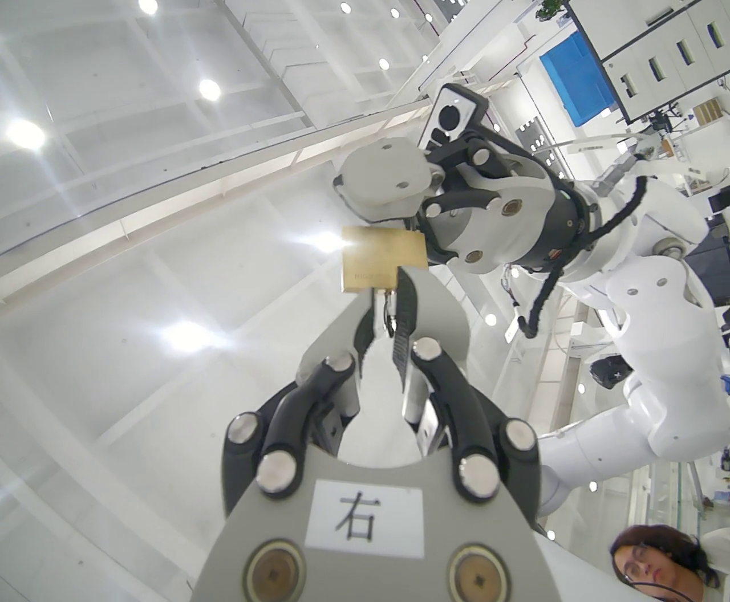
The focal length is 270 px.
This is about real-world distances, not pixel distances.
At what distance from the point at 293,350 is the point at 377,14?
7984 millimetres

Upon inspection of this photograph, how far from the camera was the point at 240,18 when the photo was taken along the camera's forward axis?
4850mm

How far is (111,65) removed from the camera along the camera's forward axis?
389.1 centimetres

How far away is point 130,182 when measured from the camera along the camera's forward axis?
3.785 meters

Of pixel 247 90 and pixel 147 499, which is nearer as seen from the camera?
pixel 147 499

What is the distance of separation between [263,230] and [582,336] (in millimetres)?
6553

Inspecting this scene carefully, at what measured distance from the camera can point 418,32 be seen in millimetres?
6754

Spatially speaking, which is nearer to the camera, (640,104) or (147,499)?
(640,104)

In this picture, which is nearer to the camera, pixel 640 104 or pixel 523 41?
pixel 640 104

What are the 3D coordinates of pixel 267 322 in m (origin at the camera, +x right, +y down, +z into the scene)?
(-1.604, 0.546, 4.228)

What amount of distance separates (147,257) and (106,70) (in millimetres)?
3318

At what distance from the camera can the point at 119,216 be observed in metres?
2.755

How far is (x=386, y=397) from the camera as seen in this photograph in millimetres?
4369

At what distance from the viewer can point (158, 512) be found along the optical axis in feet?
10.988

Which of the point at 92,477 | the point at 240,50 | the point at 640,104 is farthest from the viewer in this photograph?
the point at 240,50

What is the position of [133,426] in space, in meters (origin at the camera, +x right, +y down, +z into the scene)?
(-3.105, 1.817, 3.279)

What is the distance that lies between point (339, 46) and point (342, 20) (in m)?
0.727

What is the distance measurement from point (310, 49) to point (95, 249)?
5.337 meters

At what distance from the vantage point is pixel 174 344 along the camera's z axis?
141.91 inches

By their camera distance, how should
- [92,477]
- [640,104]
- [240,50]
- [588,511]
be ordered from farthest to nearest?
[240,50] → [588,511] → [92,477] → [640,104]

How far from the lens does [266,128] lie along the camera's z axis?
496.1 cm

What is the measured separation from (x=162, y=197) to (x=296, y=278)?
2.145 m

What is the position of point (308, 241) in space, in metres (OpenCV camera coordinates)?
(-1.085, -0.799, 4.777)
